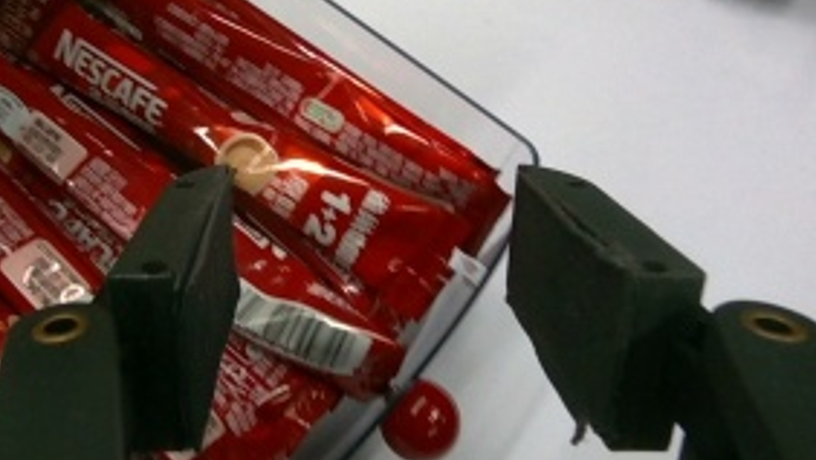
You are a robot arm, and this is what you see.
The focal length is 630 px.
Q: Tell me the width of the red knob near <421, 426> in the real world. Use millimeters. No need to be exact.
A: 16 mm.
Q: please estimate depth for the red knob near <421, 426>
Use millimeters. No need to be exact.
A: 131 mm.
